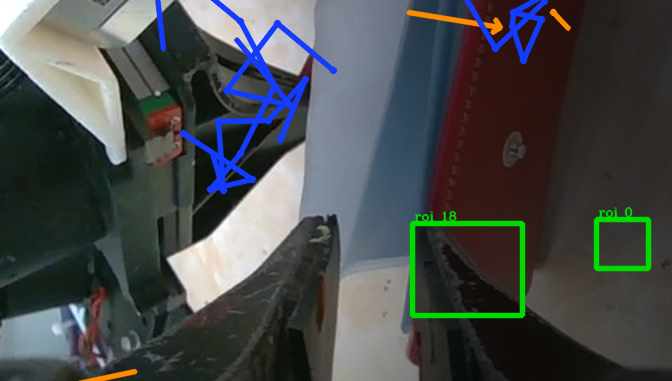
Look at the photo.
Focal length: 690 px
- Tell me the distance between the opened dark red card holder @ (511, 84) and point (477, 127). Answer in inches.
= 0.6
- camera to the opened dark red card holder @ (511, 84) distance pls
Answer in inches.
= 6.5
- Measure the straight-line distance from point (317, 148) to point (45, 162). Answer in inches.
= 2.6
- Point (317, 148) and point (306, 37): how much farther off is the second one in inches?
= 4.4
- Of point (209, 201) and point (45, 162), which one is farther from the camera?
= point (209, 201)
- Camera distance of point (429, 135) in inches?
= 6.3
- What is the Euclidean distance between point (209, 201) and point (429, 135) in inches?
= 4.0
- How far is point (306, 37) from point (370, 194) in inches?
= 5.8
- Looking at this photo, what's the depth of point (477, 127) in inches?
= 6.3
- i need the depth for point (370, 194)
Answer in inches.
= 6.4
